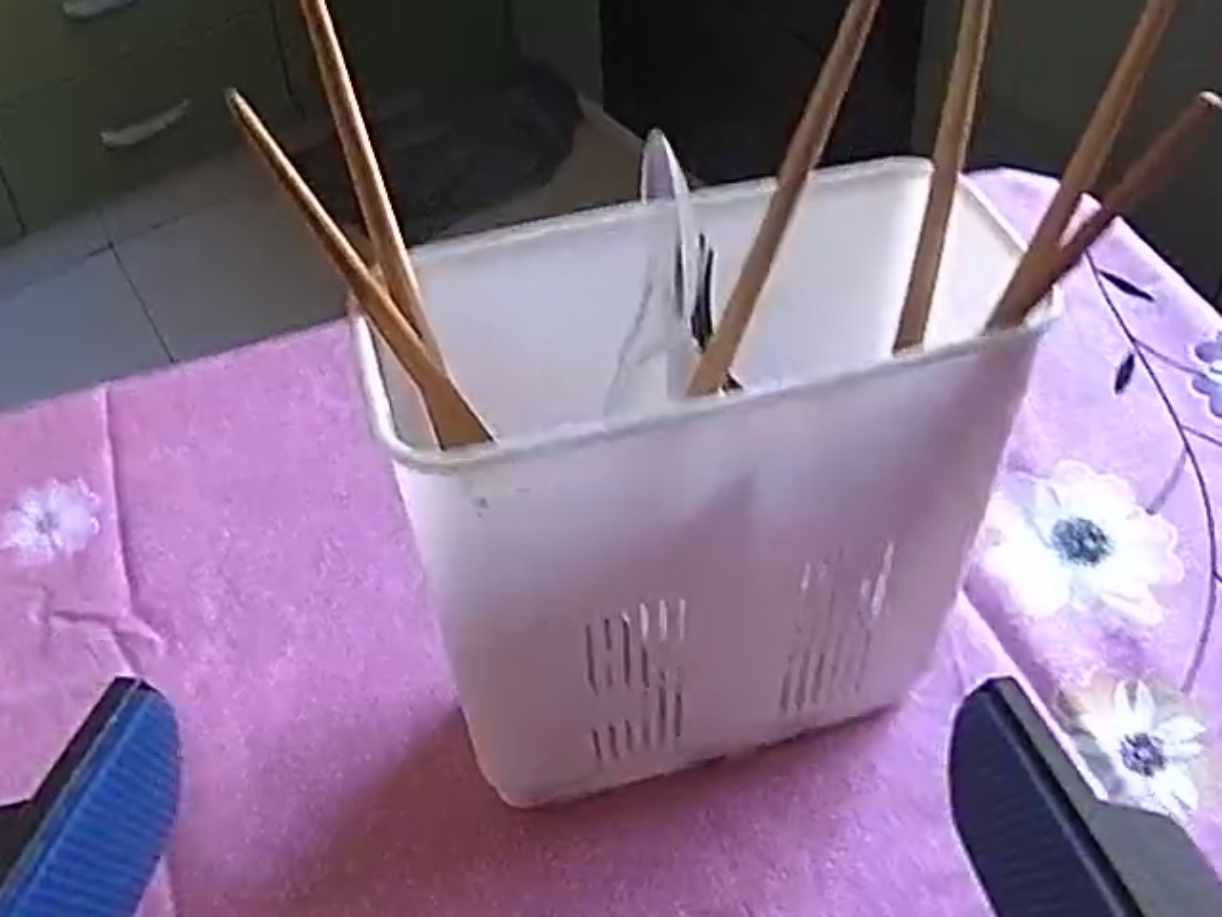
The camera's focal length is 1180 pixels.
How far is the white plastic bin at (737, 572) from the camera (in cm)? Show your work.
Real size ≈ 13.2 cm
Edge pixels: (419, 546), (1028, 375)
Apparent size = √((1028 − 419)² + (546 − 375)²) = 633 px
Distance from the camera = focal length × real size ÷ apparent size = 1180 × 13.2 ÷ 633 = 24.6 cm
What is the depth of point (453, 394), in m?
0.26
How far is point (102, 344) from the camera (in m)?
1.62
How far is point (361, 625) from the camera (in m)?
0.38
